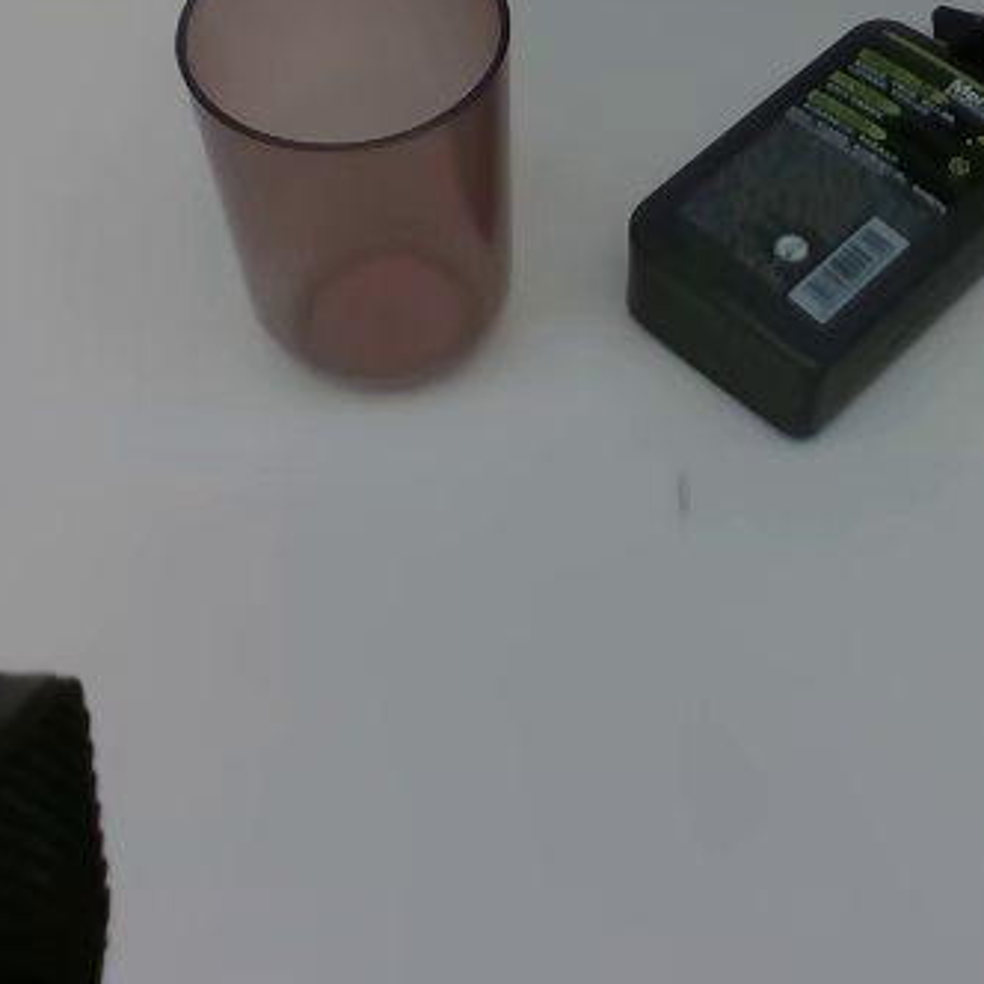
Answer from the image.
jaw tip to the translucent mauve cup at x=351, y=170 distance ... 25.1 cm
